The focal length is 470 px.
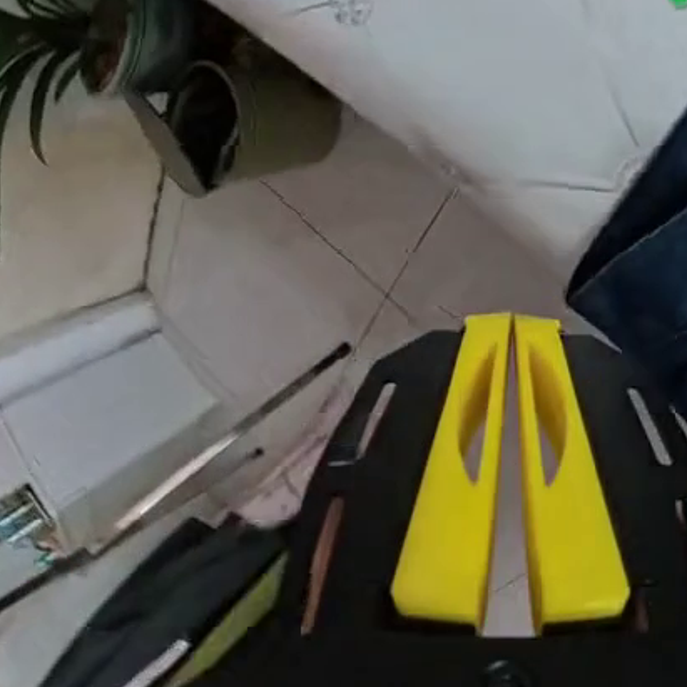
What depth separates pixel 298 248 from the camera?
1.42 m

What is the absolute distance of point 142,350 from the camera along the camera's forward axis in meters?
2.03

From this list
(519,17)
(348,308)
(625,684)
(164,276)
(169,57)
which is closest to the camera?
(625,684)

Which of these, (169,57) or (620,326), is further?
(169,57)

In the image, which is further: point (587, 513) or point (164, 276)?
point (164, 276)

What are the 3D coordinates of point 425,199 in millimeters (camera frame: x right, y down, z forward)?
(187, -351, 1109)

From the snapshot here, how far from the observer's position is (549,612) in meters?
0.06

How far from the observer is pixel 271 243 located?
4.855ft

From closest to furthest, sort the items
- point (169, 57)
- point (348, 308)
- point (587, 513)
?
point (587, 513) → point (169, 57) → point (348, 308)

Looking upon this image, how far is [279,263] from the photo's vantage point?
4.901 ft

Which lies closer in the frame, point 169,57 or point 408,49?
point 408,49

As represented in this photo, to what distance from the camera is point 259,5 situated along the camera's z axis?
0.27 metres

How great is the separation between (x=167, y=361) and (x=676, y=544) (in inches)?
85.37

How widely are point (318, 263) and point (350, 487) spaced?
134.0 centimetres

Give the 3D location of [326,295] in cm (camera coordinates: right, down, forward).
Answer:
(-5.2, -14.3, 142.5)

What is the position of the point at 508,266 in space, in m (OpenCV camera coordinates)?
(0.379, -0.182, 1.040)

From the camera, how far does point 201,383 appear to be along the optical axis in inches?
82.34

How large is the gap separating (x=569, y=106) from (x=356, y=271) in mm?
1151

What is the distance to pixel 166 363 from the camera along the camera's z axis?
6.729 ft

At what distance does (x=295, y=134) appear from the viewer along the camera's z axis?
1052 millimetres

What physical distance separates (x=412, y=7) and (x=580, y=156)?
119mm

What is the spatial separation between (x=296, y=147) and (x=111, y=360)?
1.29 meters

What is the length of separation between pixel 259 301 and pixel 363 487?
157.2 cm
